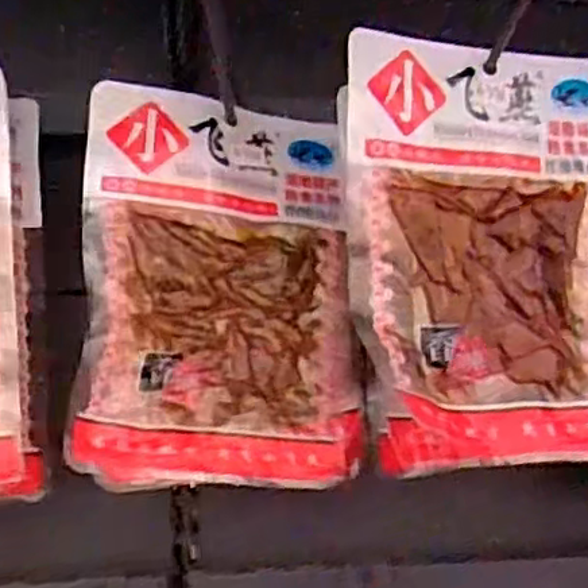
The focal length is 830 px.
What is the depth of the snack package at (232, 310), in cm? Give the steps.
Edges: (209, 97), (209, 484)
True size ≈ 21.4 cm
Size in pixels = 484 − 97 = 387 px
Distance from the camera = focal length × true size ÷ size in pixels = 830 × 21.4 ÷ 387 = 45.9 cm
